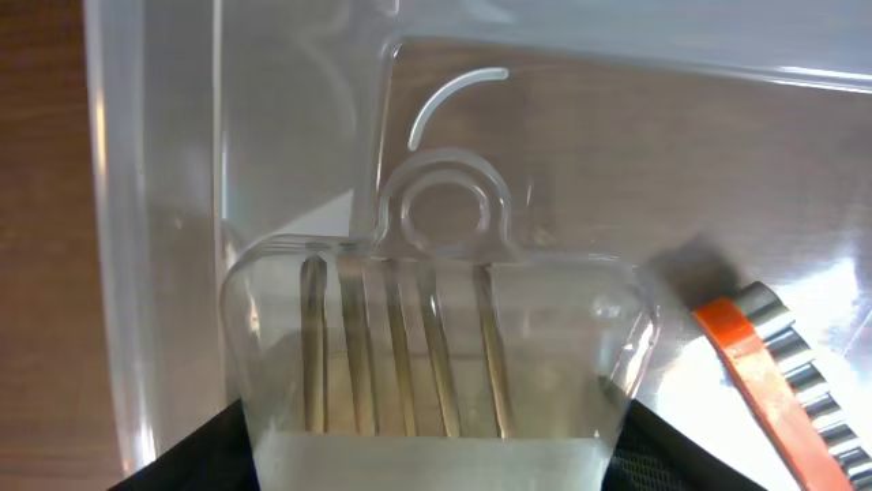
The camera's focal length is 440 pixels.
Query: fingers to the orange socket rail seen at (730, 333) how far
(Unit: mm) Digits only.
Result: 112
